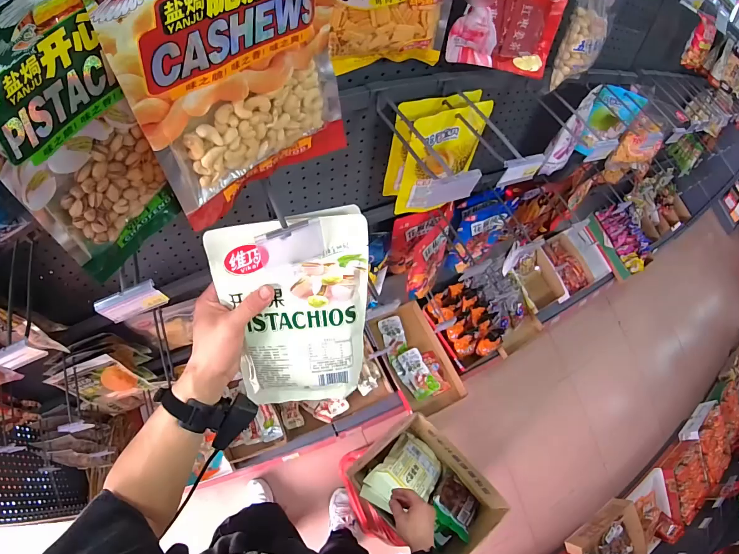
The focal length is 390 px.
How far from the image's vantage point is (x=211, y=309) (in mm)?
365

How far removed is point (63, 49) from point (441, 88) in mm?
466

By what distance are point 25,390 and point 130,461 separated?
2.071 ft

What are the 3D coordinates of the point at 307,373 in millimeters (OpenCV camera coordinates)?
(-69, 109, 421)

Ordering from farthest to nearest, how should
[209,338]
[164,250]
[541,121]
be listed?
[541,121], [164,250], [209,338]

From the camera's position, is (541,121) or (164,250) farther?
(541,121)

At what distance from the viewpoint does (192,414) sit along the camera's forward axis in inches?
13.54

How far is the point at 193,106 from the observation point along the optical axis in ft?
0.740

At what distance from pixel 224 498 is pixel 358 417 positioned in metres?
0.587

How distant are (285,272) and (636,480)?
2.201 m

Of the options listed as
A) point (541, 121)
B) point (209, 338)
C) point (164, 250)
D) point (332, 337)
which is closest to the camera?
point (209, 338)

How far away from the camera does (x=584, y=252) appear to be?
1.699 meters

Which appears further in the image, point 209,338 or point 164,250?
point 164,250

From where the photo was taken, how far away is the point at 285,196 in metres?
0.612

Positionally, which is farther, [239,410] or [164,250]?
[164,250]

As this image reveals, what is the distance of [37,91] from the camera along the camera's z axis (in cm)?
15.2

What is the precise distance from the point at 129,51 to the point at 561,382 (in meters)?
2.028

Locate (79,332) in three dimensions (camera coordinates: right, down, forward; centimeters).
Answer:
(-53.2, 9.6, 55.6)

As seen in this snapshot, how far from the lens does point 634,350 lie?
5.939ft

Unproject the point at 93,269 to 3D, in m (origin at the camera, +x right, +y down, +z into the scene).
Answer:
(-0.238, -0.010, 0.273)

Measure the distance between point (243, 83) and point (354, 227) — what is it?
0.168m

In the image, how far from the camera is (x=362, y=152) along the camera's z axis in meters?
0.605

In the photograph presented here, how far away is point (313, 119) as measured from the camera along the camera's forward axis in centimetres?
32.7
